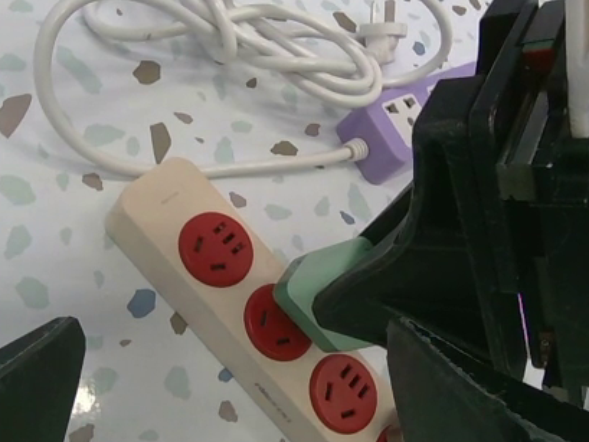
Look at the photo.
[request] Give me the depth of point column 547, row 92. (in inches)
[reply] 4.9 inches.
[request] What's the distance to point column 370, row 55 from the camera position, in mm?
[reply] 357 millimeters.
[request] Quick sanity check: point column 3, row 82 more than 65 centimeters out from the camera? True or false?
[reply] False.
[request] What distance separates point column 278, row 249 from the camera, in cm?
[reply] 31.1 centimeters.
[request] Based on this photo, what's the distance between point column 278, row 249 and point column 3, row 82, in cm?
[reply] 16.4 centimeters.
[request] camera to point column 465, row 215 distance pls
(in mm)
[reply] 128 millimeters.
